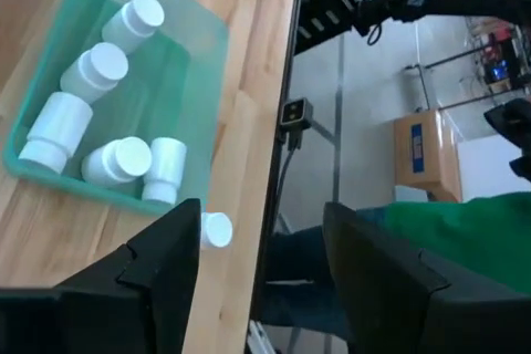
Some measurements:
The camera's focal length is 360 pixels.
**Question:** Say the move that gets the fingers lined up with the white bottle at (135, 22). Report lengths in centimetres.
**Answer:** Left 11.2 centimetres and up 6.1 centimetres.

**Question:** Is the white bottle at (135, 22) beyond where the jaws end up after a 10 centimetres advance along their pointing direction?
**Answer:** Yes.

